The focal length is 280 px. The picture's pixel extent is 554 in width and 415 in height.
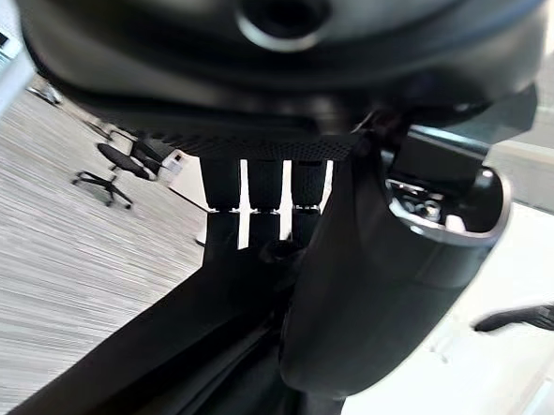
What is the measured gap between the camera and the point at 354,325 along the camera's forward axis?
0.238ft

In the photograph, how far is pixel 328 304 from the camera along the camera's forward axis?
0.07 metres

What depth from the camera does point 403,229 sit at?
2.33 inches

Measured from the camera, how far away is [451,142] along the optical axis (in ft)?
0.20

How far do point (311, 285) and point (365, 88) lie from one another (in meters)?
0.05

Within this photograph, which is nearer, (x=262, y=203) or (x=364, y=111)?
(x=364, y=111)

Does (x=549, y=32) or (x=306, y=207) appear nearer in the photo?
(x=549, y=32)

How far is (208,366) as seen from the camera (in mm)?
97

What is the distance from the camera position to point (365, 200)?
0.220 ft

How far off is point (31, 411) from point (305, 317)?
0.09 m

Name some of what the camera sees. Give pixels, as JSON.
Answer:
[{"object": "black cloth", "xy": [161, 353]}]

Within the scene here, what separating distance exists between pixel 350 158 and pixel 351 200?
1.1 centimetres

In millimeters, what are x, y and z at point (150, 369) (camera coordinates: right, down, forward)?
(-42, 54, 94)

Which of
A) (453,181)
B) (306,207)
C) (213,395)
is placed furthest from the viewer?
(306,207)

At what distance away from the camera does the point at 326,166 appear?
0.13m

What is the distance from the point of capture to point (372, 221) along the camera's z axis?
0.07 meters

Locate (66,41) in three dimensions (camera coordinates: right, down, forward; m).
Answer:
(-0.037, -0.029, 0.052)

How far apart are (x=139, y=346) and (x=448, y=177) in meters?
0.11
